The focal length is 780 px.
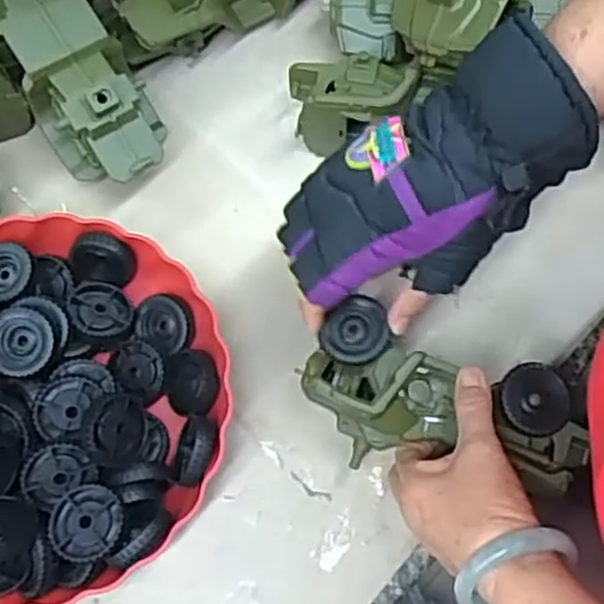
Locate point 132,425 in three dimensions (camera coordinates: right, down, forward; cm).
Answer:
(-10.6, 7.7, 49.6)

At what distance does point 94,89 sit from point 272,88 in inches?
5.73

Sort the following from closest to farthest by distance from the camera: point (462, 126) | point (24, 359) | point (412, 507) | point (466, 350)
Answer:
1. point (462, 126)
2. point (412, 507)
3. point (24, 359)
4. point (466, 350)

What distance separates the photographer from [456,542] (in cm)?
42.0

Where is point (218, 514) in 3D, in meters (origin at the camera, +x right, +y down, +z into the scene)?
(-0.055, 0.141, 0.527)

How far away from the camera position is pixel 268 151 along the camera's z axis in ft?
1.965

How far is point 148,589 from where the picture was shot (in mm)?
517

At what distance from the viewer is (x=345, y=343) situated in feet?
1.574

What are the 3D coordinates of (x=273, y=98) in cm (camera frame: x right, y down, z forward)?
(-2.3, -16.0, 60.8)

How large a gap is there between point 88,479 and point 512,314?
0.309 m

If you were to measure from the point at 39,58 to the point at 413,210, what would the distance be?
294 millimetres

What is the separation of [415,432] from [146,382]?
18.4 cm

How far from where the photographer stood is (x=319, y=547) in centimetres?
52.1

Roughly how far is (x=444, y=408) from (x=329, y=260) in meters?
0.139

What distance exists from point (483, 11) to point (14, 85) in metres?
0.332

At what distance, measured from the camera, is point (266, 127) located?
60.4 centimetres

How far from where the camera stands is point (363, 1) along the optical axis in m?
0.561

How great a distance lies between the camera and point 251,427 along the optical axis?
1.779 ft

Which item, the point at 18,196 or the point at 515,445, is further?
the point at 18,196

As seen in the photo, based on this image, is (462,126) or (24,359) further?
(24,359)

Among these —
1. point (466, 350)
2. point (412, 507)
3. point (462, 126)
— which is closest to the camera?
point (462, 126)

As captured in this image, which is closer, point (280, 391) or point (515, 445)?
point (515, 445)

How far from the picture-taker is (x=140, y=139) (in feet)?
1.802
